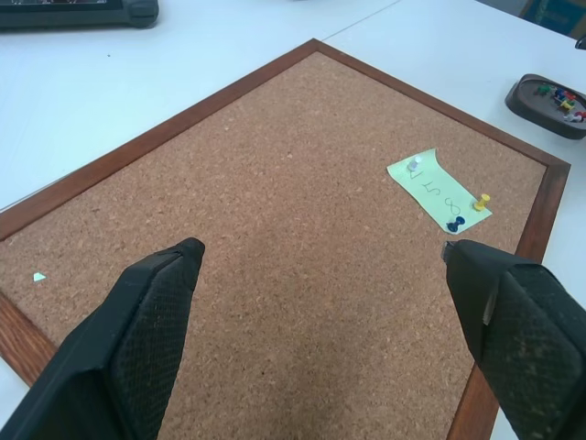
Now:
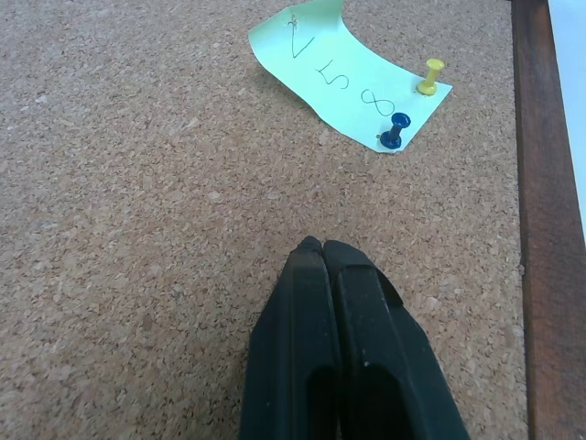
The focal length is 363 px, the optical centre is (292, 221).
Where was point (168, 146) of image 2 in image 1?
[347, 197]
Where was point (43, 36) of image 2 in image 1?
[288, 119]
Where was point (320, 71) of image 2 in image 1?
[425, 186]
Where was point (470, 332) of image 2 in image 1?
hidden
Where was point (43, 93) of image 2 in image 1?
[290, 153]
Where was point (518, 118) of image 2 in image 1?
[522, 236]
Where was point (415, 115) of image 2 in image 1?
[468, 219]
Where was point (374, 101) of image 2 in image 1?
[451, 205]
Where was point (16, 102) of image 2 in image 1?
[278, 154]
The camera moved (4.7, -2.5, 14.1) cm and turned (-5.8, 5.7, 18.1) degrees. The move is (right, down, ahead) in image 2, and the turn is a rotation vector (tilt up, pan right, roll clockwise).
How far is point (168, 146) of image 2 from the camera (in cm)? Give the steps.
Match in image 1: (347, 197)
Lens distortion: small
Corrected for the turn = (347, 197) rotated by (5.8, -5.7, -18.1) degrees = (296, 150)
Shift in x = 296 − 168 = 128 px
Pixels from centre = 296 − 292 = 4 px
Depth = (focal length × move right − pixels from centre × move ahead) ÷ shift = (363 × 4.7 − 4 × 14.1) ÷ 128 = (1706.1 − 56.4) ÷ 128 = 1649.7 ÷ 128 = 12.9 cm
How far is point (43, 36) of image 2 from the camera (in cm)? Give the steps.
Match in image 1: (288, 119)
Lens distortion: small
Corrected for the turn = (288, 119) rotated by (5.8, -5.7, -18.1) degrees = (213, 90)
Shift in x = 213 − 43 = 170 px
Pixels from centre = 213 − 292 = -79 px
Depth = (focal length × move right − pixels from centre × move ahead) ÷ shift = (363 × 4.7 − (-79) × 14.1) ÷ 170 = (1706.1 − (-1113.9)) ÷ 170 = 2820 ÷ 170 = 16.6 cm
